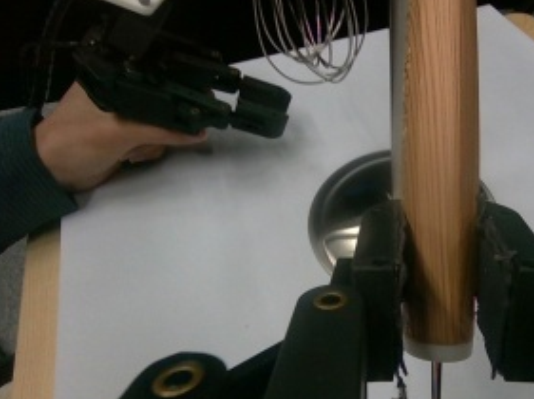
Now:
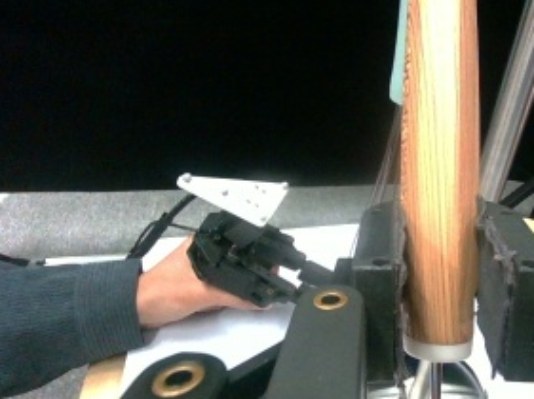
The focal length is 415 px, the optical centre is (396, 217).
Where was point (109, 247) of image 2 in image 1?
hidden
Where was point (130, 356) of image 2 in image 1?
[64, 226]
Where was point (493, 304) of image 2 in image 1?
on the gripper
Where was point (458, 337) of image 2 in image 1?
moved
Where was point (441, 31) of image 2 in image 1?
moved
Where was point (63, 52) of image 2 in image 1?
out of view
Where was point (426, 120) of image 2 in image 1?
moved
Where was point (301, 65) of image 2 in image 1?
out of view
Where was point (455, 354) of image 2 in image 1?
moved
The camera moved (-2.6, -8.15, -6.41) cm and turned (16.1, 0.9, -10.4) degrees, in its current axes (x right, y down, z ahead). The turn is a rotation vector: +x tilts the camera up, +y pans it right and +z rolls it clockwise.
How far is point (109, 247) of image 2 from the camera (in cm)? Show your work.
Match in image 1: hidden, so can't triangulate
Depth ≈ 132.9 cm
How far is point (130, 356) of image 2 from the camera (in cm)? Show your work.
Match in image 1: (64, 226)
Lens distortion: small
Corrected for the turn = (64, 226) rotated by (-16.1, -0.9, 10.4) degrees = (38, 282)
Parallax in x = 38 - 130 = -92 px
Pixels from centre = 38 - 396 = -358 px
Depth = (focal length × move right - pixels from centre × move ahead) / parallax = (415 × (-2.6) - (-358) × (-6.41)) / (-92) = (-1079 - 2294.78) / (-92) = -3373.78 / (-92) = 36.7 cm
